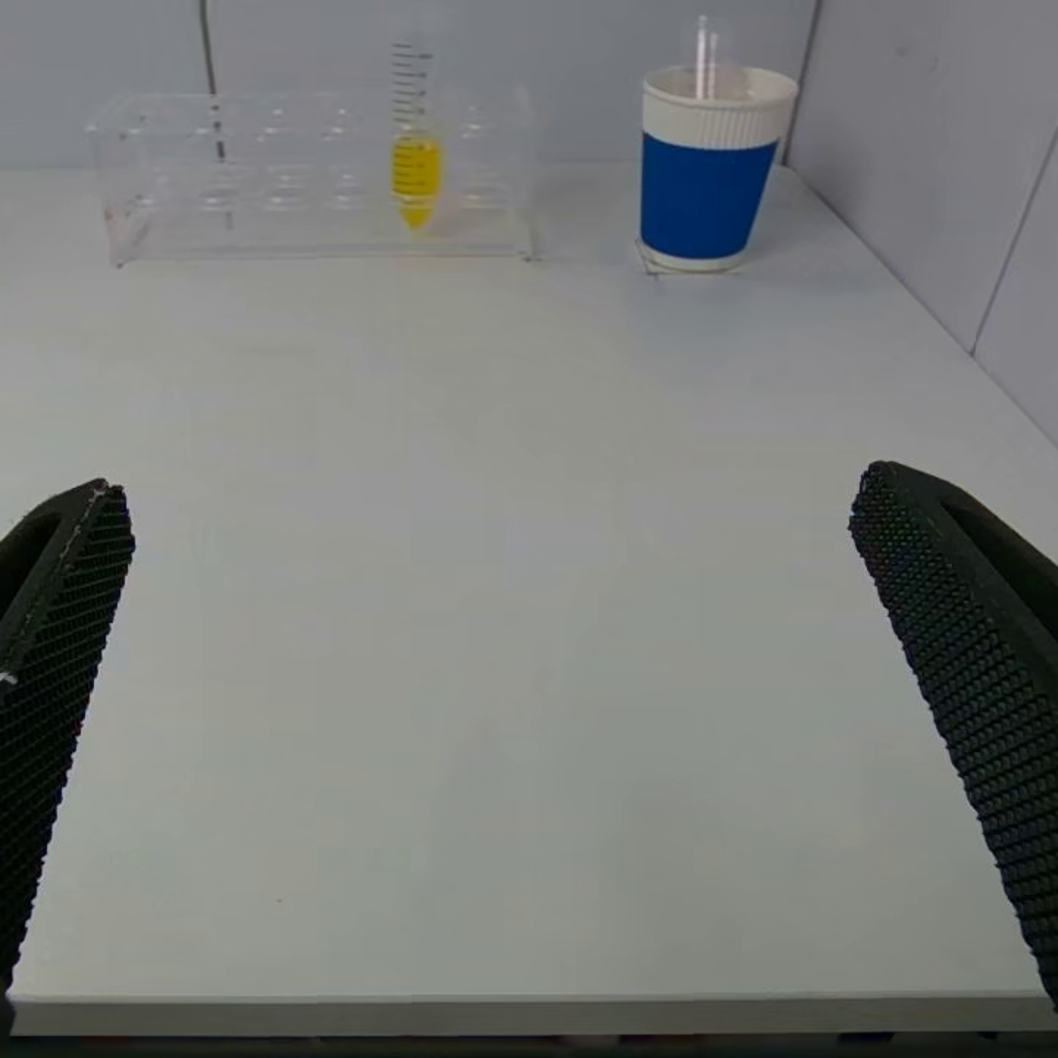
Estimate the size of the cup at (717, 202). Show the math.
Actual span: about 9.0 cm
Endpoints: (716, 270), (719, 95)
Span in the image = sqrt((719 - 716)^2 + (270 - 95)^2) = 175 px
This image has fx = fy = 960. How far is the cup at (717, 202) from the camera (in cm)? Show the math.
Distance from the camera = focal length * actual span / span in the image = 960 * 9.0 / 175 = 49.4 cm
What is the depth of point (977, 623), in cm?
9.7
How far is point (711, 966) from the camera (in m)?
0.22
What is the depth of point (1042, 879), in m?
0.09
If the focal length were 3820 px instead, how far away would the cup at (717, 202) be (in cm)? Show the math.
Distance from the camera = focal length * actual span / span in the image = 3820 * 9.0 / 175 = 196.5 cm
